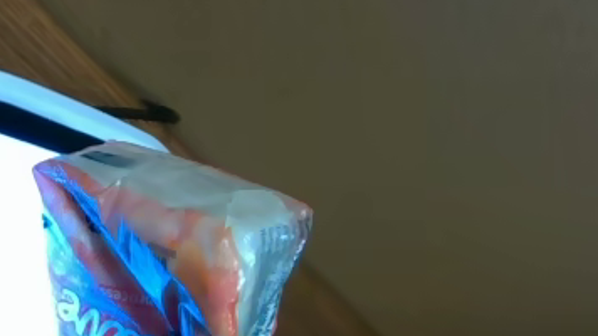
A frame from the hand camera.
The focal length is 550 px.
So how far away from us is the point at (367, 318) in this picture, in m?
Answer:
0.442 m or so.
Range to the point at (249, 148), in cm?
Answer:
Close to 30.3 cm.
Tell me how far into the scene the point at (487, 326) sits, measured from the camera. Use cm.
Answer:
It's 43.0 cm away.
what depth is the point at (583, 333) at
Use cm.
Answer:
42.0 cm or so.
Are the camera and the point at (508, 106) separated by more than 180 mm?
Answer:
yes
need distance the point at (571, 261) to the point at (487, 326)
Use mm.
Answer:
Straight line: 101 mm.
